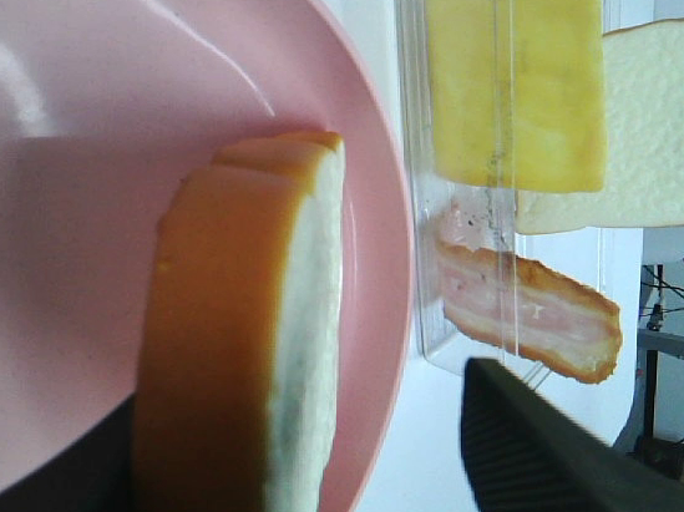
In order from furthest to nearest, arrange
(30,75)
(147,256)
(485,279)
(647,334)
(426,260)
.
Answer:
(647,334)
(426,260)
(485,279)
(147,256)
(30,75)

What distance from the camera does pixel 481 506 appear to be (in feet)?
0.368

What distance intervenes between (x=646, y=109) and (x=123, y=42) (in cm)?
26.0

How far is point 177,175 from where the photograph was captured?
0.174 metres

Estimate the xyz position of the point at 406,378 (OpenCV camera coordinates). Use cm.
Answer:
(3.1, 5.9, 30.1)

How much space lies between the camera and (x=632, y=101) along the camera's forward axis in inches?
12.31

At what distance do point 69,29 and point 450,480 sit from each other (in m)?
0.303

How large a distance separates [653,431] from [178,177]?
164.23 inches

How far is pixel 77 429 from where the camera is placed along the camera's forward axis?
0.162 m

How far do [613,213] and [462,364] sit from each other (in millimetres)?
121

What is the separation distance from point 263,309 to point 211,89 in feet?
0.393

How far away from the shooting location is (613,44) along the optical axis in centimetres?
30.8

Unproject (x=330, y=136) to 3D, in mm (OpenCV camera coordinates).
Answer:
(-4, -38, 194)

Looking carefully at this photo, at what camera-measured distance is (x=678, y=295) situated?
3.400 meters

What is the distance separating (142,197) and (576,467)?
128mm

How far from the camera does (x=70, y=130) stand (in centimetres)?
14.9

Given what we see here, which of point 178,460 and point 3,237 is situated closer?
point 178,460

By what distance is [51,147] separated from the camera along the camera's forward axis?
146mm

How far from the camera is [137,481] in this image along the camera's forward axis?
0.076 meters

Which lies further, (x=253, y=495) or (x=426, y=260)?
(x=426, y=260)

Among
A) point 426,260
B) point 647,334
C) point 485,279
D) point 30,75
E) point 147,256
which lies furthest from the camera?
point 647,334

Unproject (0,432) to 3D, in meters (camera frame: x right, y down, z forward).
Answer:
(-0.081, 0.042, 0.146)

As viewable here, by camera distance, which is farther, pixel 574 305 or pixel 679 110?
pixel 679 110
